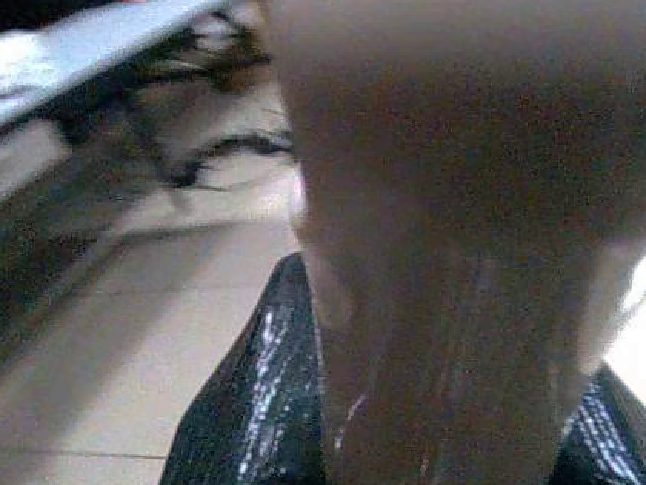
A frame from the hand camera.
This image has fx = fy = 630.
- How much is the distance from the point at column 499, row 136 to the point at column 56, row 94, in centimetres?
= 97.9
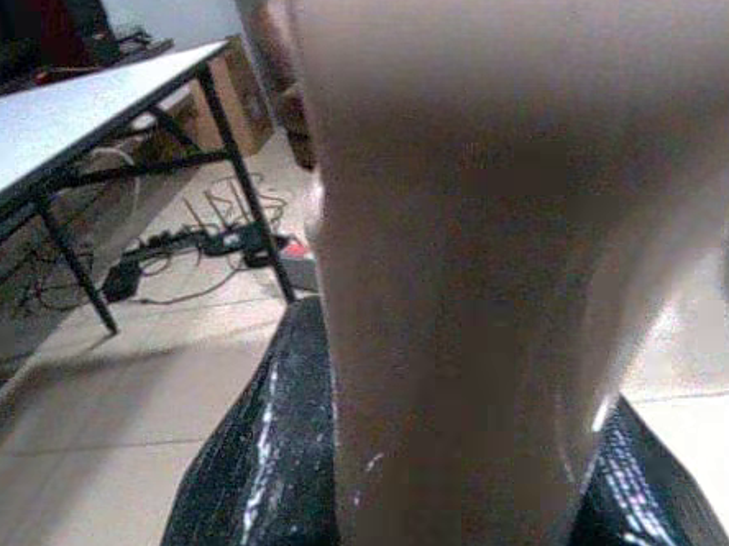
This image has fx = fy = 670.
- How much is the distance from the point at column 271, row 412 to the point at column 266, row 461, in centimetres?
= 0.6
